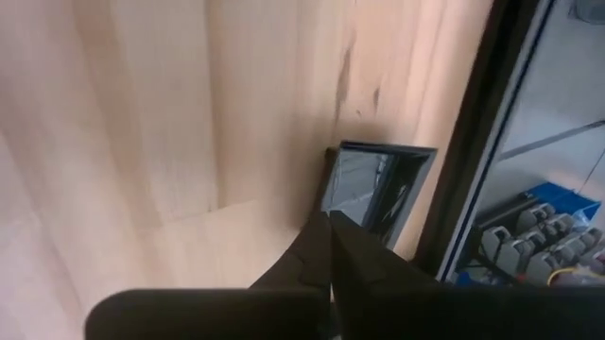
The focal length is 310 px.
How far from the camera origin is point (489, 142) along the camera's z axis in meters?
0.159

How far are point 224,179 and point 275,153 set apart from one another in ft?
0.070

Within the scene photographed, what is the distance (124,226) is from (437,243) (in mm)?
182

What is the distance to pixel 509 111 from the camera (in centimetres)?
15.6

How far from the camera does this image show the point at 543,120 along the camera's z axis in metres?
2.309

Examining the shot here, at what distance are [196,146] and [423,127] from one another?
0.370ft

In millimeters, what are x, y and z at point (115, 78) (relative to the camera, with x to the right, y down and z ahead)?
(-48, -24, 80)

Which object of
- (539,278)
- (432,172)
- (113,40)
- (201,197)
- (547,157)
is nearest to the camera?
(113,40)

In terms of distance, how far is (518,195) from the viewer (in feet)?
9.280

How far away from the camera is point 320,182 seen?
0.135m

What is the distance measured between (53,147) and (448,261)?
218 mm

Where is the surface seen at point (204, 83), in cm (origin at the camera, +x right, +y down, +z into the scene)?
(-2.9, -2.6, 9.2)

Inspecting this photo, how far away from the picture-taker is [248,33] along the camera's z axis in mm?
92

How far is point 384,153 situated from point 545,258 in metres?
2.657

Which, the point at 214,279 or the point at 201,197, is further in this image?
the point at 214,279

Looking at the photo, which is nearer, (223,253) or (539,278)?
(223,253)

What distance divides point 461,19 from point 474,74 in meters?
0.032

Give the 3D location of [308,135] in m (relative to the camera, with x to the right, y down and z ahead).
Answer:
(0.003, -0.014, 0.120)

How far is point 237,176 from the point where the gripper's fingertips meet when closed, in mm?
38

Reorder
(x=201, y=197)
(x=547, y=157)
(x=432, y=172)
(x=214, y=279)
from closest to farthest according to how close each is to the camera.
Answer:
1. (x=201, y=197)
2. (x=214, y=279)
3. (x=432, y=172)
4. (x=547, y=157)

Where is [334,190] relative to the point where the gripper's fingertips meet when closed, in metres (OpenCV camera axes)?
(0.004, -0.010, 0.030)

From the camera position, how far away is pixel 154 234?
10.6cm

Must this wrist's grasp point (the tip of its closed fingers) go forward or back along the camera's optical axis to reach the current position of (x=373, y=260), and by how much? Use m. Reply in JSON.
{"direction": "back", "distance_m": 0.040}

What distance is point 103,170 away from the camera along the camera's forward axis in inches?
3.46

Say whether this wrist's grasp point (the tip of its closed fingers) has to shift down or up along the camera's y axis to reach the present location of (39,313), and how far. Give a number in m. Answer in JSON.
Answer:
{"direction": "down", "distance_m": 0.027}

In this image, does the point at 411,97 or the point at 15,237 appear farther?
the point at 411,97

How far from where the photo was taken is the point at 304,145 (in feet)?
0.400
